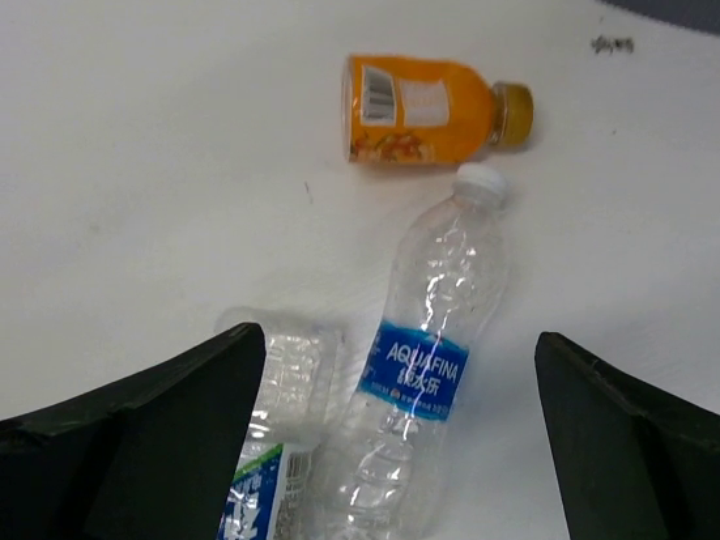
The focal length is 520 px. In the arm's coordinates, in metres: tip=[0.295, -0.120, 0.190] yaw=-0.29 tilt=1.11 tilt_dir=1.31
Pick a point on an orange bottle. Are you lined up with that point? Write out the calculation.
Orange bottle: at (410, 110)
Spot straight below the gripper: (418, 365)
Offset right in the picture ~ -0.005 m
Offset up in the picture ~ 0.140 m
Picture right, in the arm's axes = (cos(yaw), sin(yaw)) = (cos(-0.29), sin(-0.29)) = (0.958, -0.286)
Picture up, in the arm's axes = (-sin(yaw), cos(yaw)) = (0.286, 0.958)
Move = offset right * picture right + offset up * picture up = -0.005 * (0.958, -0.286) + 0.140 * (0.286, 0.958) = (0.035, 0.136) m
Goal = tip + move = (0.295, -0.120) + (0.035, 0.136) = (0.330, 0.016) m
Distance to move = sqrt(0.035**2 + 0.136**2) = 0.140 m
Lined up (within 0.02 m)? 0.140 >= 0.02, so no
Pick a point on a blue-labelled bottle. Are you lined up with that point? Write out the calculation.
Blue-labelled bottle: at (379, 460)
Spot straight below the gripper: (418, 365)
Offset right in the picture ~ -0.026 m
Offset up in the picture ~ -0.055 m
Picture right, in the arm's axes = (cos(yaw), sin(yaw)) = (cos(-0.29), sin(-0.29)) = (0.958, -0.286)
Picture up, in the arm's axes = (-sin(yaw), cos(yaw)) = (0.286, 0.958)
Move = offset right * picture right + offset up * picture up = -0.026 * (0.958, -0.286) + (-0.055) * (0.286, 0.958) = (-0.041, -0.045) m
Goal = tip + move = (0.295, -0.120) + (-0.041, -0.045) = (0.254, -0.165) m
Distance to move = sqrt((-0.041)**2 + (-0.045)**2) = 0.061 m
Lined up (within 0.02 m)? 0.061 >= 0.02, so no
